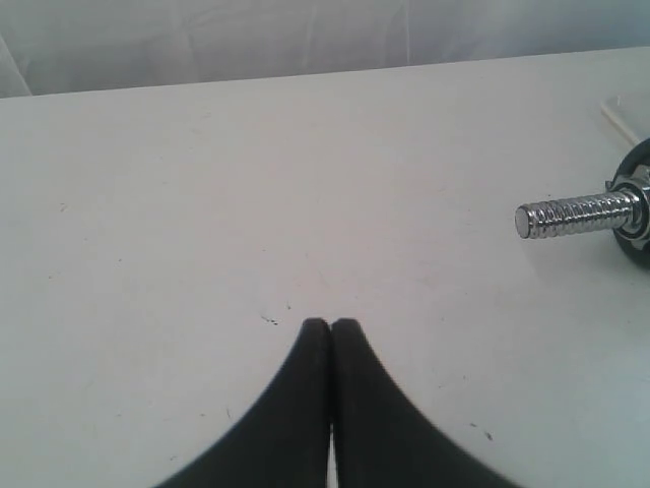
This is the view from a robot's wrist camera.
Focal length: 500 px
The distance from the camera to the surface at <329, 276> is 37cm.
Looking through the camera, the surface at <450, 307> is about 33cm away.
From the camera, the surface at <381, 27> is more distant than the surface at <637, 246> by 39cm.
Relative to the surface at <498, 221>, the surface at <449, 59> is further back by 35cm.
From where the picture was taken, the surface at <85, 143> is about 58cm away.
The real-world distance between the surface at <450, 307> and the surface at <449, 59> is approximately 53cm.
